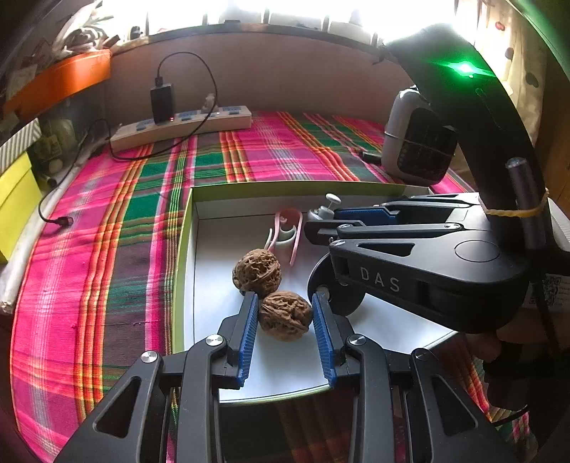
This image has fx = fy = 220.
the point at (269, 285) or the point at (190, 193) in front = the point at (269, 285)
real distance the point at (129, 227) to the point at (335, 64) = 53.6 centimetres
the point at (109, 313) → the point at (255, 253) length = 11.7 centimetres
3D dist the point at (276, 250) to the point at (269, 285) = 3.5 centimetres
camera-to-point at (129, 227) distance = 16.7 centimetres
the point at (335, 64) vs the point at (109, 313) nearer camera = the point at (109, 313)
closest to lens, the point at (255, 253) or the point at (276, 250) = the point at (255, 253)
